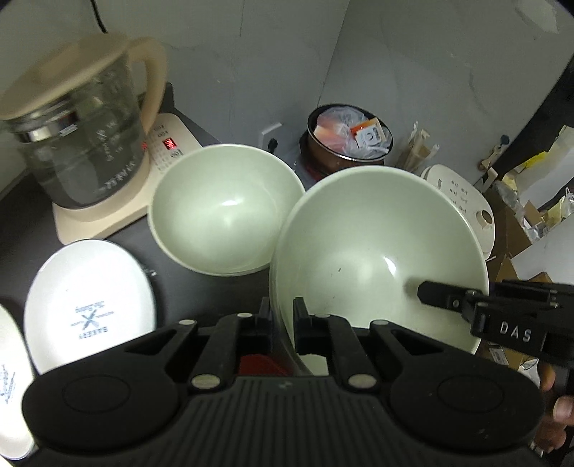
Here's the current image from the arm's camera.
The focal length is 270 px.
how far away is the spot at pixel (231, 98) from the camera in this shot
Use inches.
22.0 in
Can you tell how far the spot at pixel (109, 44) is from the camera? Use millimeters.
164 mm
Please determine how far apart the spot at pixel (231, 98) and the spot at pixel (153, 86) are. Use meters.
0.302 m
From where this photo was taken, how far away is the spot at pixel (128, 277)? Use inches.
9.8 in
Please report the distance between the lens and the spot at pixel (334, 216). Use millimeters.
202 mm
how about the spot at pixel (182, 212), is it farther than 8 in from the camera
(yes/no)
yes
